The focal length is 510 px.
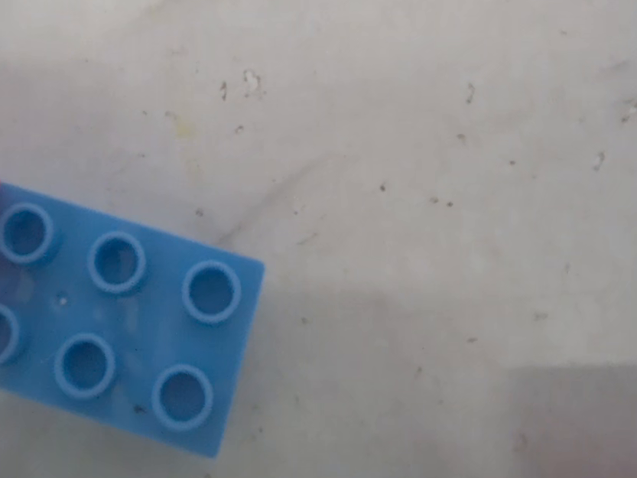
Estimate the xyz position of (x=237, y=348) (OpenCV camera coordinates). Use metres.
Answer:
(-0.014, 0.017, 0.083)

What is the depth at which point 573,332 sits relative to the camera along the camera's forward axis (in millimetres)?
118

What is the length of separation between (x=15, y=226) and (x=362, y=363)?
0.07 m

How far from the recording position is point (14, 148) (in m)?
0.10

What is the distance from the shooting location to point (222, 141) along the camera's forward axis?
0.361ft

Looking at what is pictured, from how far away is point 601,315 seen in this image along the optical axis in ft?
0.40

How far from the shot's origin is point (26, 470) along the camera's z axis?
0.294ft

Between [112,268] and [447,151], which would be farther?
[447,151]

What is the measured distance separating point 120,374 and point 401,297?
0.06m

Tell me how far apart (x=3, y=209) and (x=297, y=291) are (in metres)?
0.06

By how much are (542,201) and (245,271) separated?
70mm

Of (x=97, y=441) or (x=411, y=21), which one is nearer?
(x=97, y=441)

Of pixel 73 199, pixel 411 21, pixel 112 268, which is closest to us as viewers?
pixel 112 268

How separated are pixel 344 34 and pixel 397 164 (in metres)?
0.03

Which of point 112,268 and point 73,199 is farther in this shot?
point 73,199

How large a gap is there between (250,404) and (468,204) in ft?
0.20

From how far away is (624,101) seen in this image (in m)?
0.13

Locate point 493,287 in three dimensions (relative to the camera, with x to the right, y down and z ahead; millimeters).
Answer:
(34, 9, 117)

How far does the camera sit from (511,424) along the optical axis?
0.368 feet

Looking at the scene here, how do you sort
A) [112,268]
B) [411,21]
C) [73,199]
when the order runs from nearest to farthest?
[112,268] < [73,199] < [411,21]

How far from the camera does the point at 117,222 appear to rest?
0.08 metres

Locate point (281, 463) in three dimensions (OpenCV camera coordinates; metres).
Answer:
(-0.008, 0.041, 0.101)

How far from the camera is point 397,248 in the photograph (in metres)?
0.11
